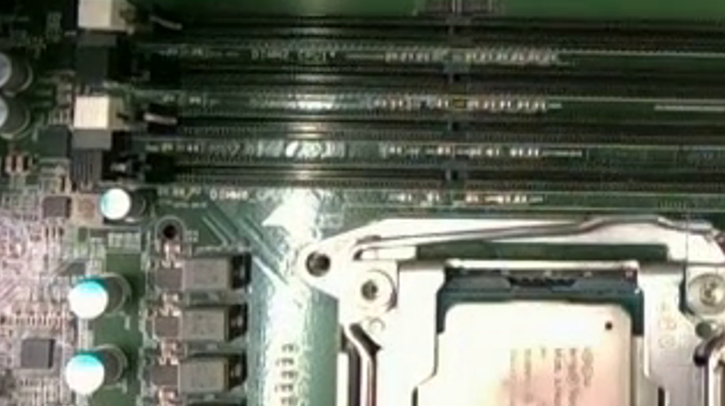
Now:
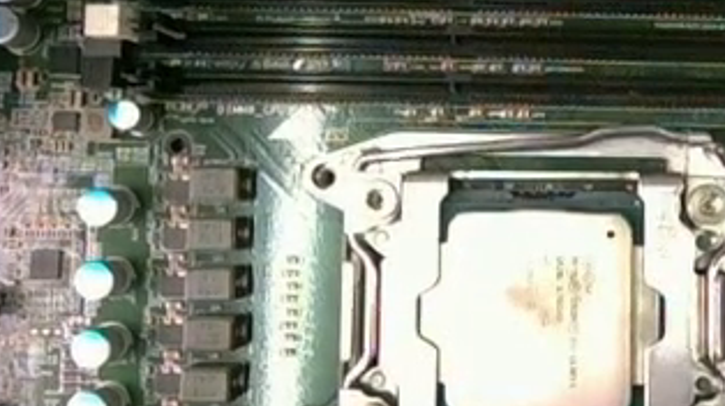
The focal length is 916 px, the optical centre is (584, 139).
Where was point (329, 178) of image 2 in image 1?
[323, 265]
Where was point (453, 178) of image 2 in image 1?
[450, 267]
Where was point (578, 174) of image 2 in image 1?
[576, 262]
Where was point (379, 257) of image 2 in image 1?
[375, 347]
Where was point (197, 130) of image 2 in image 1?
[189, 215]
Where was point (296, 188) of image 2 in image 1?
[290, 274]
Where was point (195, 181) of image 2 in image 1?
[187, 270]
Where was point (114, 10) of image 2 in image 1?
[104, 103]
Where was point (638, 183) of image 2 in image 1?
[637, 271]
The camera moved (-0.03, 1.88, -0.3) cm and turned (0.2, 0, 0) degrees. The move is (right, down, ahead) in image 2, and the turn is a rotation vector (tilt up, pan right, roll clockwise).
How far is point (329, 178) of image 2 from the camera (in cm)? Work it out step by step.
Same point in image 1: (323, 265)
Lens distortion: small
Without the rotation = (323, 265) rotated by (-0.2, 0, 0) degrees = (323, 268)
Parallax in y = 268 - 178 = 90 px
Pixels from centre = 268 - 139 = 129 px
Depth = (focal length * move down - pixels from centre * move ahead) / parallax = (916 * 1.88 - 129 * (-0.3)) / 90 = (1722.08 - (-38.7)) / 90 = 1760.78 / 90 = 19.6 cm
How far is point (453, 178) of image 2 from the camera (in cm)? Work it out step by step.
Same point in image 1: (450, 267)
Lens distortion: small
Without the rotation = (450, 267) rotated by (-0.2, 0, 0) degrees = (450, 270)
Parallax in y = 270 - 178 = 92 px
Pixels from centre = 270 - 139 = 131 px
Depth = (focal length * move down - pixels from centre * move ahead) / parallax = (916 * 1.88 - 131 * (-0.3)) / 92 = (1722.08 - (-39.3)) / 92 = 1761.38 / 92 = 19.1 cm
